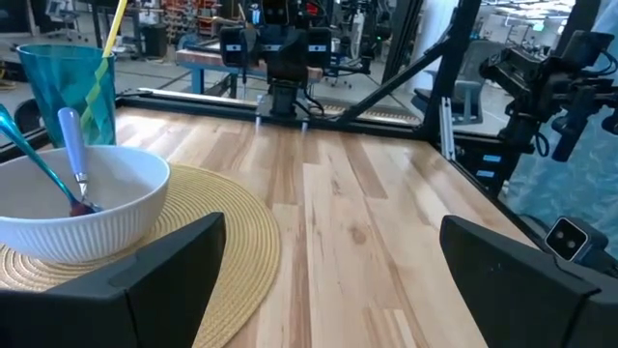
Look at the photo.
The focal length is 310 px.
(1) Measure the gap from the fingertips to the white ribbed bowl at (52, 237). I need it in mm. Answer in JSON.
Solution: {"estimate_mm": 254}
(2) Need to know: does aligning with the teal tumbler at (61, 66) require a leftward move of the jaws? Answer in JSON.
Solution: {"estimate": true}
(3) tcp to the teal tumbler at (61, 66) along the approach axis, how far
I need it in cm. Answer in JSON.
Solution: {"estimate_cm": 28.0}
